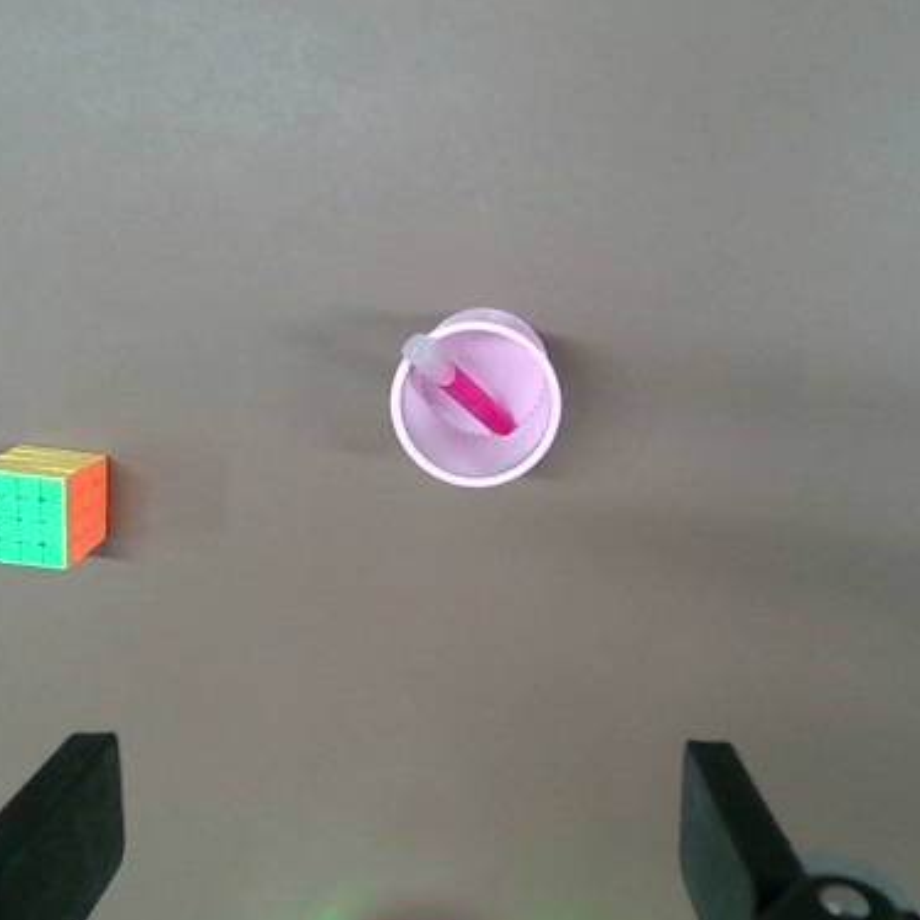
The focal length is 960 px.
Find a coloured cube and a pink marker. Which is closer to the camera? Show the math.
Coloured cube: at (43, 500), depth ≈ 57.5 cm
Pink marker: at (419, 352), depth ≈ 48.9 cm
Compare the depths: 48.9 < 57.5
Closer: pink marker
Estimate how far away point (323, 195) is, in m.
0.578
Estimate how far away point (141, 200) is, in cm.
58.6
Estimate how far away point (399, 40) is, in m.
0.554
